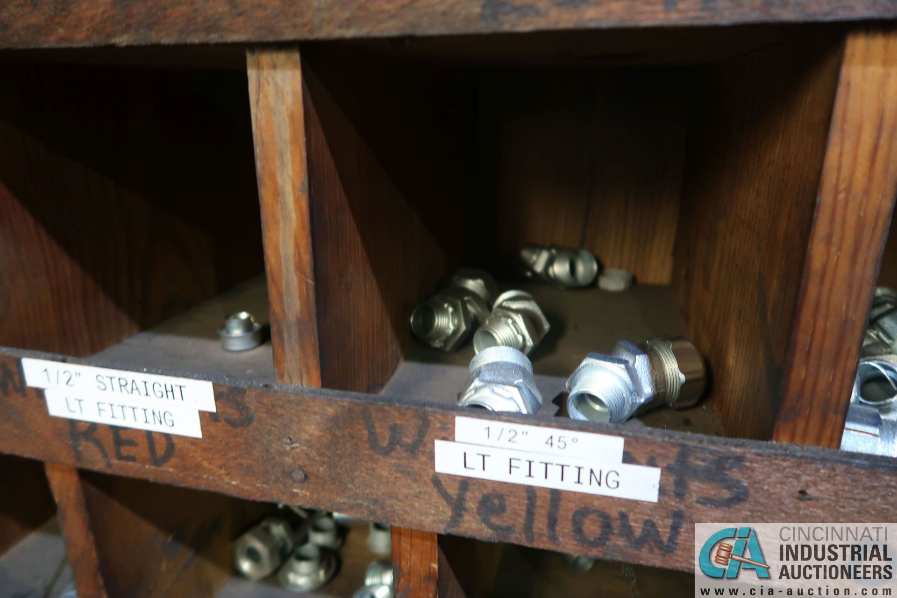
The white label seen at (547, 471) to the spot at (41, 401), how far? Answer in centimetres. -> 18
How far are the 1/2" straight lt fitting label seen at (120, 397) and the spot at (43, 411) from each other? Answer in centimetres. -> 4
Tell me the distance from the viewpoint to the white label seen at (547, 471). Answer in centimetres. -> 24
How far away from the viewer does the 1/2" straight lt fitting label seen at (120, 397) sit? Answer in centimetres. -> 28
If I'm looking through this camera, how far away is the spot at (41, 401)? Answer in centimetres. -> 29
Work out which of the spot at (140, 308) and the spot at (39, 331) is closer to the camera. -> spot at (39, 331)
The spot at (140, 308) is how far from the spot at (39, 331)? Answer in centimetres. -> 6
Give me the range from the camera to the spot at (43, 411). Answer in centimetres. -> 29
